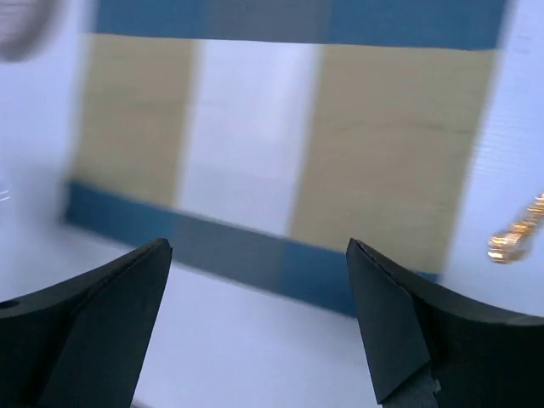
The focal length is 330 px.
> For my depth test, please say which of the surface at (70, 196) and the surface at (323, 41) is the farther object.
surface at (70, 196)
> How far into the scene is the surface at (194, 40), counting from the camera? Use cm. Number only.
37.6
> Which is further into the scene, the surface at (479, 219) or the surface at (112, 16)?
surface at (112, 16)
